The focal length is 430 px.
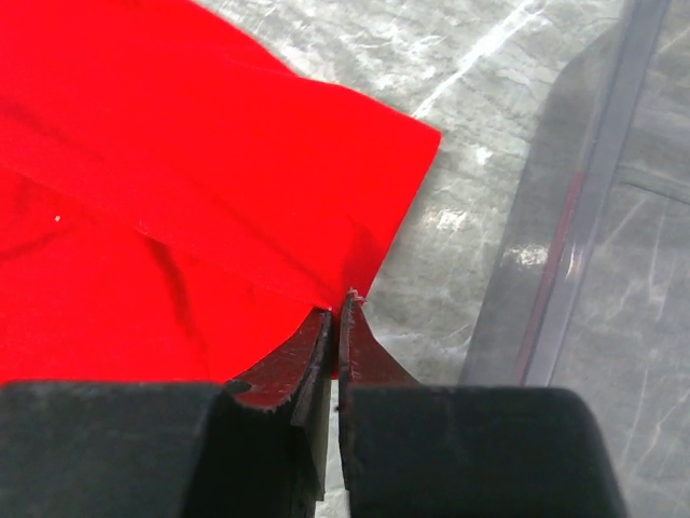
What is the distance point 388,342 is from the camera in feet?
0.663

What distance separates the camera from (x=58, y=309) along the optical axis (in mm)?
177

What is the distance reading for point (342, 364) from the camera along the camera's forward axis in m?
0.090

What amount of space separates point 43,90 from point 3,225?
0.057 metres

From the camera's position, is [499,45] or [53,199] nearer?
[53,199]

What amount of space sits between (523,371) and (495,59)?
0.499 ft

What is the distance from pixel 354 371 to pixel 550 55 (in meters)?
0.191

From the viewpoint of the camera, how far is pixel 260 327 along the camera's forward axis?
0.189 meters

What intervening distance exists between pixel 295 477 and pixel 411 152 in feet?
0.500

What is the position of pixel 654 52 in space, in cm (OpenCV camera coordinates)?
(14.9, -10.1, 20.7)

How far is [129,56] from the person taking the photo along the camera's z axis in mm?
173

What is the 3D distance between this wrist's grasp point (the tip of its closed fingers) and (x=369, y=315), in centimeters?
5.3

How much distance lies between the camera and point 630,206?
0.697 feet

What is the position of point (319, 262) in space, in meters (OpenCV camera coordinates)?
(-0.015, 0.003, 0.186)

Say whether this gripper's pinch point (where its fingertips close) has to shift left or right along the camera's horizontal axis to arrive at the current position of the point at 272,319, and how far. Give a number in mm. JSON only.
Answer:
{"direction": "left", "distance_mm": 31}

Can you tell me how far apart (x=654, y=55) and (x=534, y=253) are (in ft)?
0.376

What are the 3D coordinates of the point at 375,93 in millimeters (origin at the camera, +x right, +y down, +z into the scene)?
(10, -74, 191)

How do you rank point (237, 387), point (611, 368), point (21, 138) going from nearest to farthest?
point (237, 387)
point (21, 138)
point (611, 368)

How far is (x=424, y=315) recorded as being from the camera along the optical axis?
0.203m

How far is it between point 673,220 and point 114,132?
0.270m

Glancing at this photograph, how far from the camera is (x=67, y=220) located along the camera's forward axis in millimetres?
175

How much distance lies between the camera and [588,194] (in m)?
0.209

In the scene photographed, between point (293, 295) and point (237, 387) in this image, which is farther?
point (293, 295)

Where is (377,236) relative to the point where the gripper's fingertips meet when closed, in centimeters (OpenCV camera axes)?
(1.6, -2.7, 4.2)

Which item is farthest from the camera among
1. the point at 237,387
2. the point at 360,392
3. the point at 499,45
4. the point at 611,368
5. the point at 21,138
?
the point at 611,368

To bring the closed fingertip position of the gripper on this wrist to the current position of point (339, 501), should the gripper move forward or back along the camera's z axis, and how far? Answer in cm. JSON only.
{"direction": "back", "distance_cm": 7.4}

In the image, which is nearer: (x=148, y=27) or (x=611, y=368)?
(x=148, y=27)
